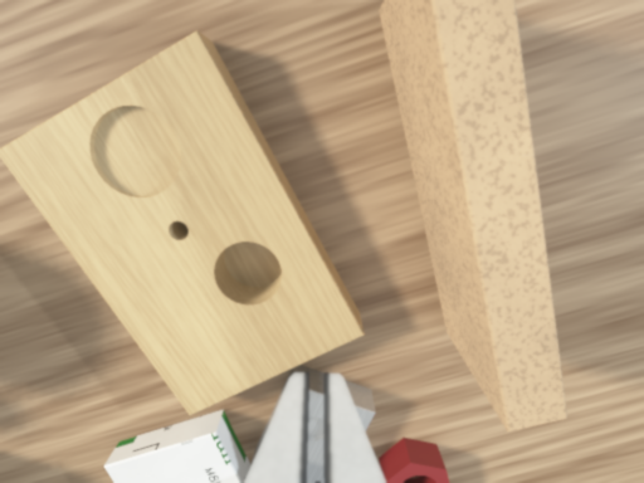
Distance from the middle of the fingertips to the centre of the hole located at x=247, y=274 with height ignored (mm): 40 mm
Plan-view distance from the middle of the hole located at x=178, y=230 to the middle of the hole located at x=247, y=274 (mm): 39 mm
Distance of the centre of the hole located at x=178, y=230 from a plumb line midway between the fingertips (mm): 66 mm
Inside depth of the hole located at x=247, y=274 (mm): 23 mm
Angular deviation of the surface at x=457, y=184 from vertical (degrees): 0°
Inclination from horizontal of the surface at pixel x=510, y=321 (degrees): 0°
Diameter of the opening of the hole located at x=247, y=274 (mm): 33 mm
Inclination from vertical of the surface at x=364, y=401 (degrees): 1°
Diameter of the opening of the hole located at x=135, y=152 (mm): 41 mm
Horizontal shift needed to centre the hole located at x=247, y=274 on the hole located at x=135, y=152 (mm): 75 mm
